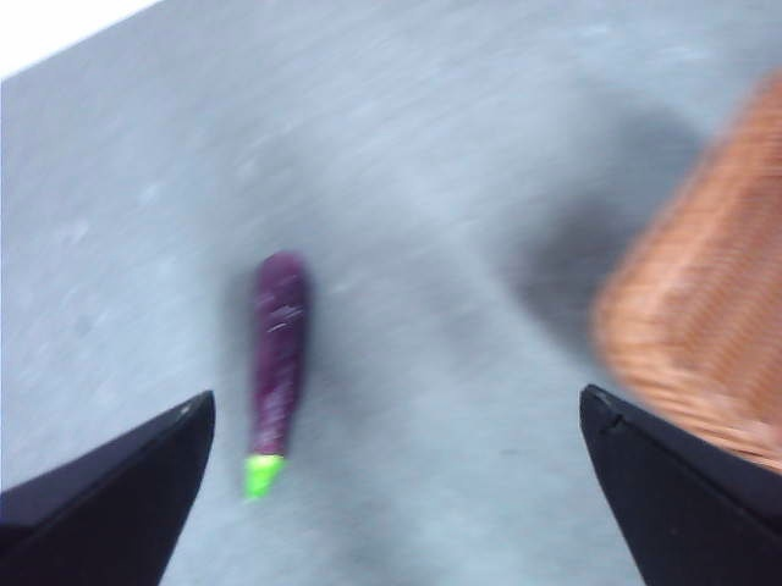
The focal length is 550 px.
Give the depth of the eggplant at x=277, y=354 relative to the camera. approx. 38.2 cm
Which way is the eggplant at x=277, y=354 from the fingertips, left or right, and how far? left 8.4 cm
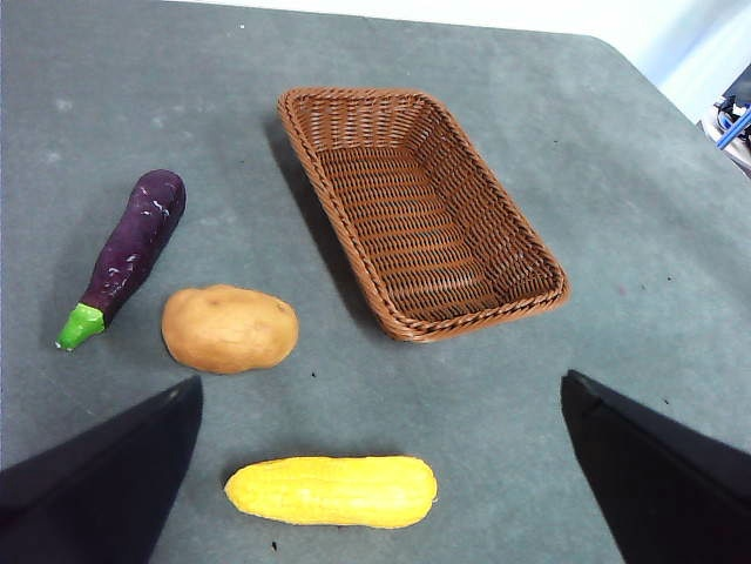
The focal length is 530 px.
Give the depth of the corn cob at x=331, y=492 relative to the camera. approx. 32.5 cm
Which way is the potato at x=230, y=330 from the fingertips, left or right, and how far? left 10.2 cm
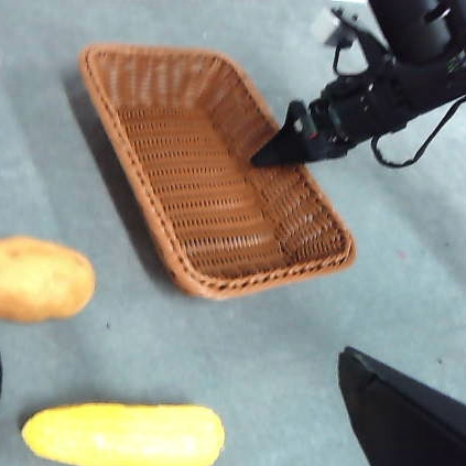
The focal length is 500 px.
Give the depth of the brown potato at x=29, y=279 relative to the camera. approx. 34.1 cm
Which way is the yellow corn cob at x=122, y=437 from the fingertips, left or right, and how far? left 3.1 cm
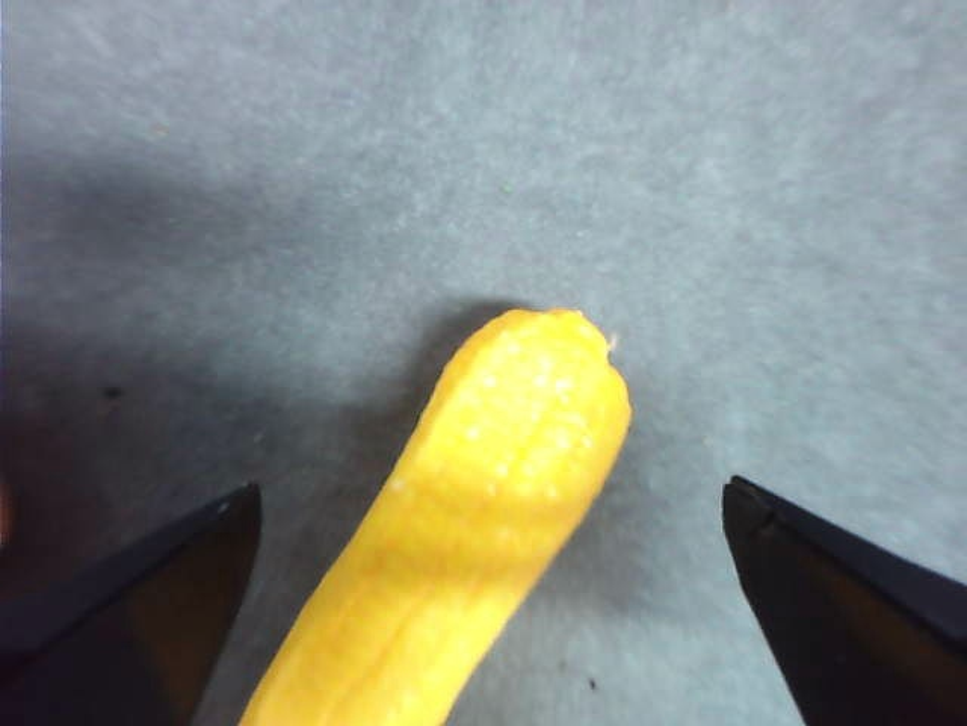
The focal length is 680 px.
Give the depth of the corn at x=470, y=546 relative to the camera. approx. 13.5 cm
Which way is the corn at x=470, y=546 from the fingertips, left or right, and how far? left 0.5 cm
